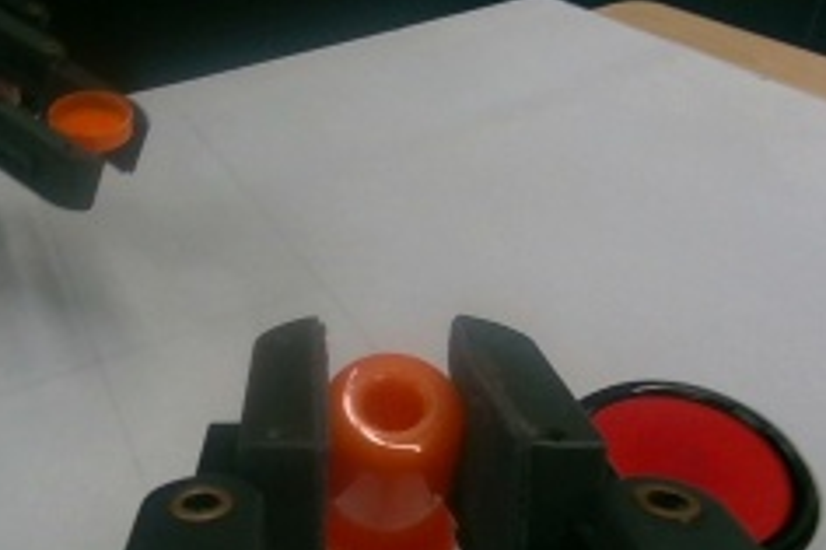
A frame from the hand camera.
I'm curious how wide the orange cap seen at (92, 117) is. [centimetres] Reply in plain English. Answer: The orange cap seen at (92, 117) has a width of 2.5 cm.
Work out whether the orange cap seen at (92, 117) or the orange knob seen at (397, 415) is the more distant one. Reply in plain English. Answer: Comparing how far the orange cap seen at (92, 117) and the orange knob seen at (397, 415) are from the camera, the farther is the orange cap.
